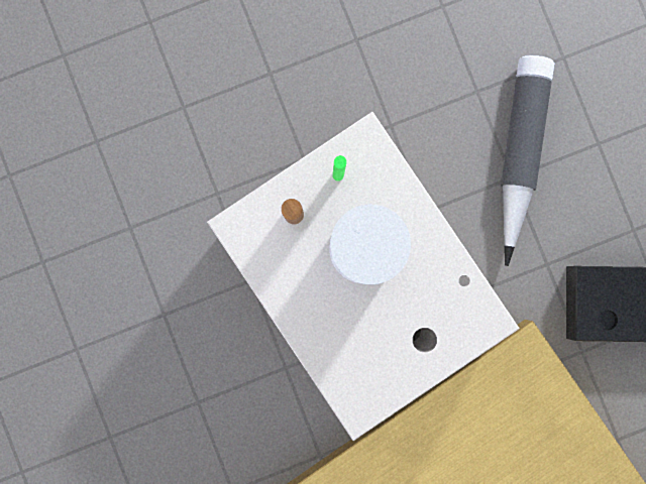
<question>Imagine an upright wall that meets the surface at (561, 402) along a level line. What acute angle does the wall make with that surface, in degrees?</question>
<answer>Roughly 90 deg.</answer>
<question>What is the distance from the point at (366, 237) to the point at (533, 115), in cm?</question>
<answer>Roughly 14.9 cm.</answer>
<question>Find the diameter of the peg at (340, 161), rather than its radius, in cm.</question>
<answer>Roughly 0.5 cm.</answer>
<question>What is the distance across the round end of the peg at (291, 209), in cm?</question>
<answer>Roughly 0.8 cm.</answer>
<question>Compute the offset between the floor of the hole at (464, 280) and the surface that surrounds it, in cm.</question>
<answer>Roughly 0.4 cm.</answer>
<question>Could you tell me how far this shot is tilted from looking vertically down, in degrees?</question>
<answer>Roughly 2 deg.</answer>
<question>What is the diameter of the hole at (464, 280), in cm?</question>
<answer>Roughly 0.5 cm.</answer>
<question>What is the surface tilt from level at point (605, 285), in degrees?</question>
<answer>Roughly 0 deg.</answer>
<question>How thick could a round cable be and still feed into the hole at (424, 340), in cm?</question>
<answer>Roughly 1.1 cm.</answer>
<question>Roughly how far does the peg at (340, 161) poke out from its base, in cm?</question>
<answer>Roughly 4.7 cm.</answer>
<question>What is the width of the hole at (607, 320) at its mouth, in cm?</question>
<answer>Roughly 0.9 cm.</answer>
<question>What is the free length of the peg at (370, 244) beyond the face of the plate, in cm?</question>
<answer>Roughly 5.6 cm.</answer>
